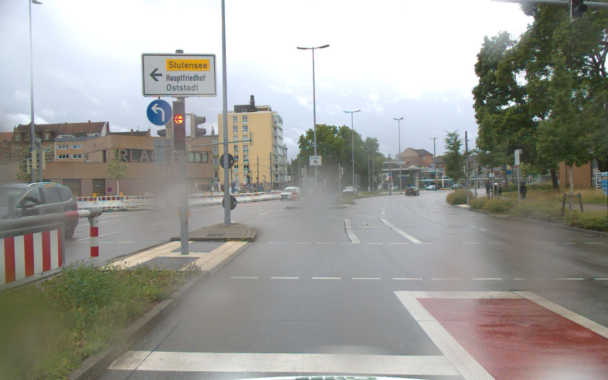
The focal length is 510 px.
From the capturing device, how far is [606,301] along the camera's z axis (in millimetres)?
6962

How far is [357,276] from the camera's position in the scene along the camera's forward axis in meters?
9.06

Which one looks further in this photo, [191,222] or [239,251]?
[191,222]

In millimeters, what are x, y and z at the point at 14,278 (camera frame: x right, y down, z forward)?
(-3407, 1008, 5914)

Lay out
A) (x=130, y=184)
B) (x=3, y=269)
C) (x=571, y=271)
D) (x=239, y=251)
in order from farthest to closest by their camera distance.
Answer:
(x=130, y=184), (x=239, y=251), (x=571, y=271), (x=3, y=269)

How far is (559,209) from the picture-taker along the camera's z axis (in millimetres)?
22348

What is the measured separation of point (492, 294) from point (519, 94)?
4484cm

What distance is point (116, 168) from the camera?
49973 mm

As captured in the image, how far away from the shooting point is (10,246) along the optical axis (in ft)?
19.3

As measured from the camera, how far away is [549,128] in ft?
68.3

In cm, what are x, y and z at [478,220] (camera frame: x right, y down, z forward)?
(800, 151, 2406)

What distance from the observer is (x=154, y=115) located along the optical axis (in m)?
11.9

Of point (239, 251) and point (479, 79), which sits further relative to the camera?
point (479, 79)

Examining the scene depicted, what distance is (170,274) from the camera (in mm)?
8459

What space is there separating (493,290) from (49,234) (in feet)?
21.0

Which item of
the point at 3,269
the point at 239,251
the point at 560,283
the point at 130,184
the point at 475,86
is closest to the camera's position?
the point at 3,269

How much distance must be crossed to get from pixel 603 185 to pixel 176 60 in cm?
3149

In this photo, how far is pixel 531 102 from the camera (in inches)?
1761

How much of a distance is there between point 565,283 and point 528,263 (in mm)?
2238

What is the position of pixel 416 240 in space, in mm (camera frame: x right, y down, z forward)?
(3238, 1535, 15419)

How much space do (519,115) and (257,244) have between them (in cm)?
3831

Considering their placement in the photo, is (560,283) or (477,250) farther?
(477,250)

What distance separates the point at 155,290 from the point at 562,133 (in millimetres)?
17922
